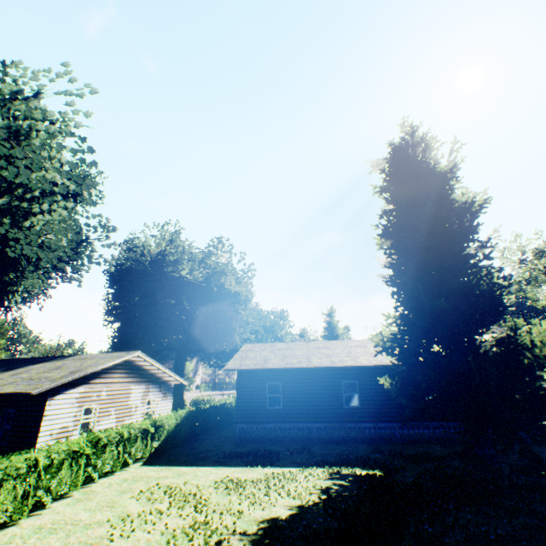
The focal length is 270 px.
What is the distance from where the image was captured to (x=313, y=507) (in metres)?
8.84

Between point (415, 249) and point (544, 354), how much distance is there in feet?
23.1

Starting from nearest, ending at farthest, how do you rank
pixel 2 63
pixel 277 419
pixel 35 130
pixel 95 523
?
1. pixel 95 523
2. pixel 35 130
3. pixel 2 63
4. pixel 277 419

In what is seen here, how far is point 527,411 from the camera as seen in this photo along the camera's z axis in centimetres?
1237

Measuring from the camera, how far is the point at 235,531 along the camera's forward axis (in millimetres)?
7543

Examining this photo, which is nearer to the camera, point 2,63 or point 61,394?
point 2,63

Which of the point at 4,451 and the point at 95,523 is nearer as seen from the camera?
the point at 95,523

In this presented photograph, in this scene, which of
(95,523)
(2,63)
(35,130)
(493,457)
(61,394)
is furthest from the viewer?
(61,394)

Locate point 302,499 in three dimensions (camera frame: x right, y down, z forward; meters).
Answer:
(1.00, 7.71, 9.30)

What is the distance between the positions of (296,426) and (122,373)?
472 inches

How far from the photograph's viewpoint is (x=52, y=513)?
888 centimetres

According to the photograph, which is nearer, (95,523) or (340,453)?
(95,523)

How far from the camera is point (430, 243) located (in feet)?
50.2

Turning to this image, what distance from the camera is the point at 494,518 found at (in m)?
7.89

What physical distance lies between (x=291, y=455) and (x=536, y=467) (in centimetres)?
1050

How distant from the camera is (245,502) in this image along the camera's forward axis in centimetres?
932

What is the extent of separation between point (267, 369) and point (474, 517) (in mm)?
12628

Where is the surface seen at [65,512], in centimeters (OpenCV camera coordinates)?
(-679, 782, 892)

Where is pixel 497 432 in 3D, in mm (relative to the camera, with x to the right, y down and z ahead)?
(10023, 7132, 12172)

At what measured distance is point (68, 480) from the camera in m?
9.94

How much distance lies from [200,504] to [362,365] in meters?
11.4

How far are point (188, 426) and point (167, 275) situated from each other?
17.8m

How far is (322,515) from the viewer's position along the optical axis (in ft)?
27.2
